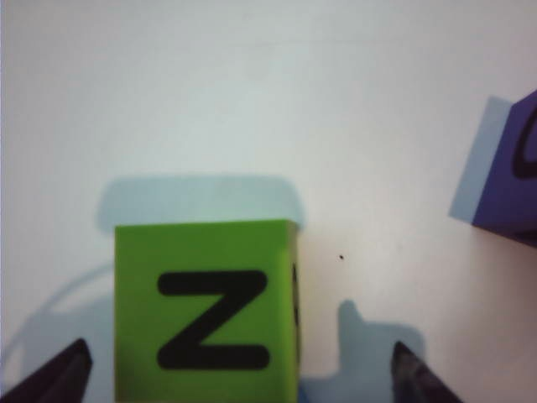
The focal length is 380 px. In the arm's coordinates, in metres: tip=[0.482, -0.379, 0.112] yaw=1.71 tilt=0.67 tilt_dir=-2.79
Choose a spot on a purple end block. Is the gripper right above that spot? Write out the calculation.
Purple end block: at (506, 211)
Going straight down, the gripper lands at: (246, 347)
Error right in the picture ≈ 0.079 m
Error up in the picture ≈ 0.042 m
Picture right, in the arm's axes = (cos(yaw), sin(yaw)) = (cos(1.71), sin(1.71)) = (-0.139, 0.990)
Picture up, in the arm's axes = (-sin(yaw), cos(yaw)) = (-0.990, -0.139)
Move = error right * picture right + error up * picture up = 0.079 * (-0.139, 0.990) + 0.042 * (-0.990, -0.139) = (-0.053, 0.072) m
New position = tip + move = (0.482, -0.379) + (-0.053, 0.072) = (0.429, -0.307) m
Length of the move = sqrt((-0.053)^2 + 0.072^2) = 0.089 m
Lined up (within 0.02 m)? 0.089 >= 0.02, so no
